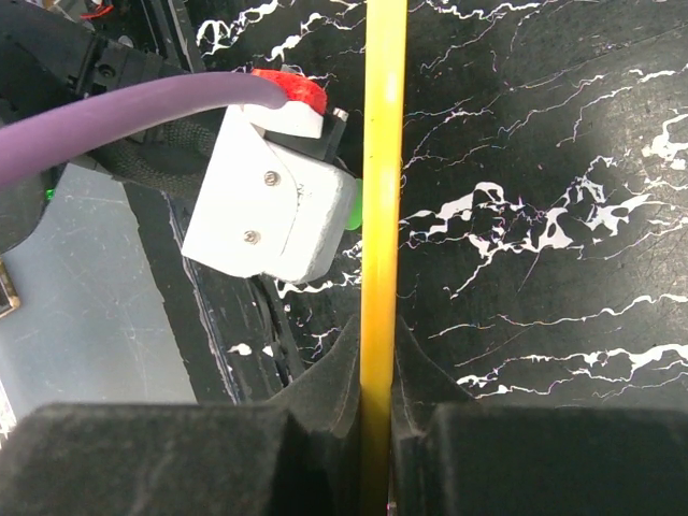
<question>Tell me if the spot at (324,288) is nearer to the camera than 0.2 m.</question>
<answer>no</answer>
<question>What is the distance between the camera and the spot at (543,194)? I need it in m.</question>
<answer>0.302</answer>
<question>Is the camera more than 0.2 m away from the spot at (284,67)?</question>
<answer>yes</answer>
<question>Where along the depth axis is the spot at (53,247), counting from the camera? I need it in m.</question>
<answer>0.576</answer>
